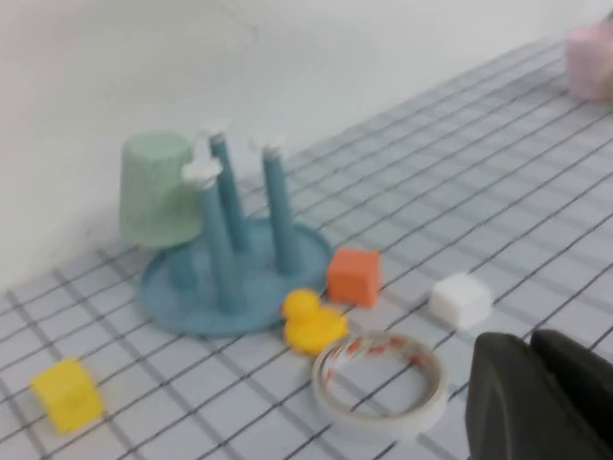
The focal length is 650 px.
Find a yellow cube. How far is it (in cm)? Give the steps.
Pixel: (63, 388)
Edge pixels: (52, 367), (86, 423)
Span in pixels = √((86 - 52)² + (423 - 367)²) = 66 px
True span ≈ 4.9 cm
Distance from the camera = focal length × true span / span in pixels = 650 × 4.9 / 66 = 48.3 cm
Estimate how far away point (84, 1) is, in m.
0.637
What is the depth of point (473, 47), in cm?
109.5
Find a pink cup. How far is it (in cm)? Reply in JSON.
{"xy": [589, 43], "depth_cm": 89.2}
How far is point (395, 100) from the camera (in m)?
1.003
